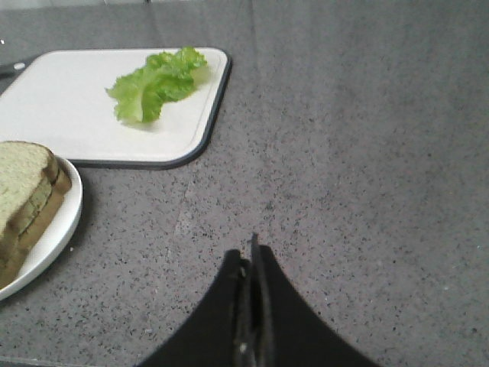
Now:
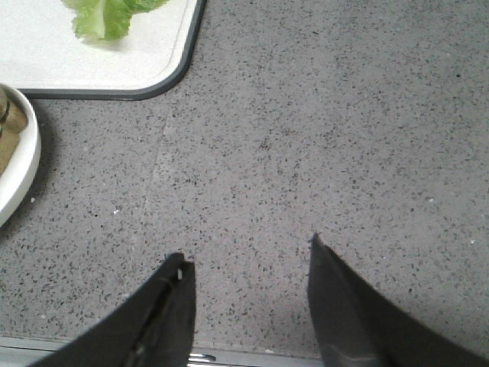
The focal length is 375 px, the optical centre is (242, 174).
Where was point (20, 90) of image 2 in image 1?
[68, 160]
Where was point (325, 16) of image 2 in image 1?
[319, 107]
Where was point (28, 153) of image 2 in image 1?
[71, 210]
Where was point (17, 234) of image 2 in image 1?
[57, 277]
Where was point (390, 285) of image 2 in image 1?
[376, 324]
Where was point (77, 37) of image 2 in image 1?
[117, 119]
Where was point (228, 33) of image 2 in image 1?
[240, 119]
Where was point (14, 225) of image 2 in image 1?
[54, 270]
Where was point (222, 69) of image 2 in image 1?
[235, 146]
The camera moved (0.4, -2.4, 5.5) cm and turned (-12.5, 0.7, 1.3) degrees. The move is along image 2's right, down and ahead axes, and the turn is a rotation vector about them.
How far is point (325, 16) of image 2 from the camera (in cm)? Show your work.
In image 1: (319, 107)
Lens distortion: small
Corrected for the turn = (319, 107) rotated by (12.5, -0.7, -1.3) degrees = (317, 16)
Parallax in x = 317 - 325 = -8 px, too small to triangulate
Depth by eye ~ 35.7 cm
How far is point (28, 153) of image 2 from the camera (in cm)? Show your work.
In image 1: (71, 210)
Lens distortion: small
Corrected for the turn = (71, 210) rotated by (12.5, -0.7, -1.3) degrees = (65, 132)
Parallax in x = 65 - 28 = 37 px
Pixels from centre = 65 - 242 = -177 px
Depth = (focal length * move right - pixels from centre * move ahead) / parallax = (375 * 0.4 - (-177) * 5.5) / 37 = (150 - (-973.5)) / 37 = 1123.5 / 37 = 30.4 cm
